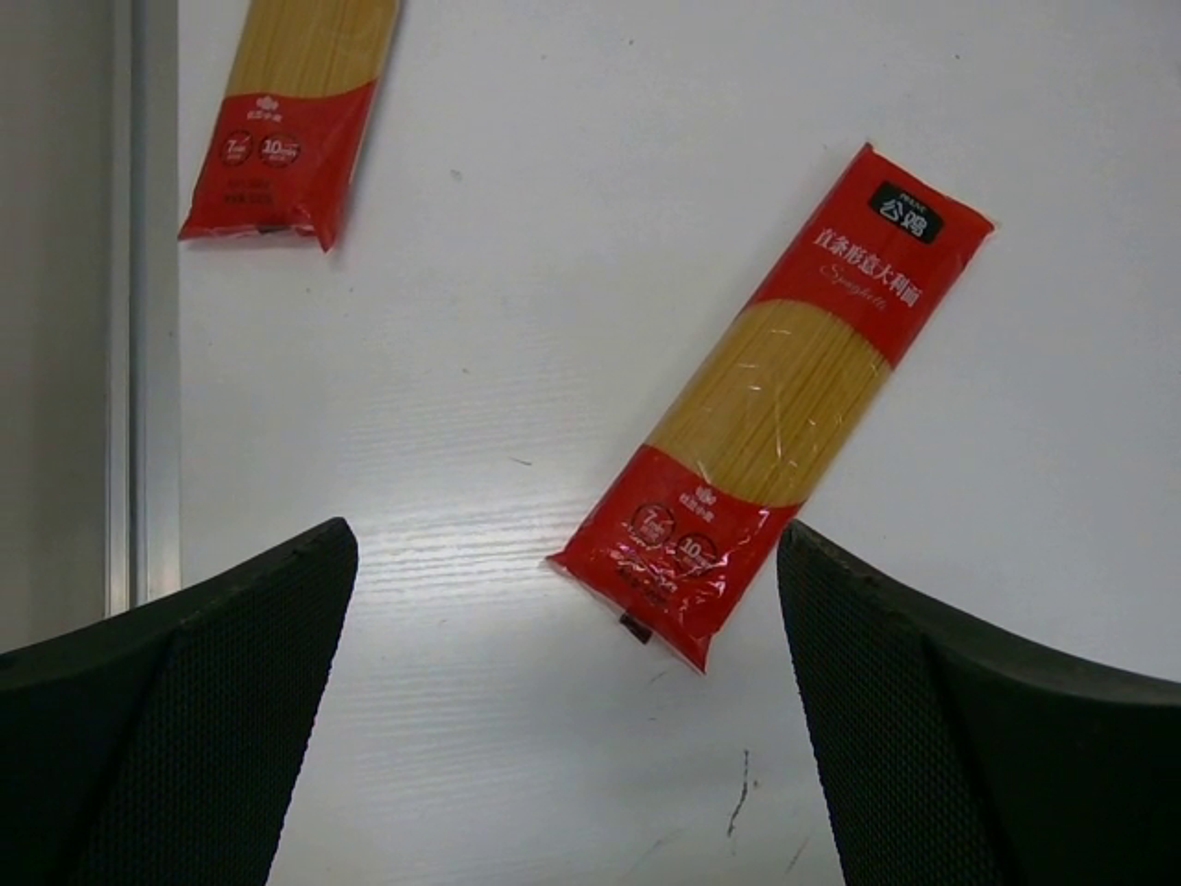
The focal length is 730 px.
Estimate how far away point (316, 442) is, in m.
0.374
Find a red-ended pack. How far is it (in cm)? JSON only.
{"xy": [678, 536], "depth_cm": 34.3}
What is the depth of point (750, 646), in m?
0.361
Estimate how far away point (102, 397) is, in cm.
39.9
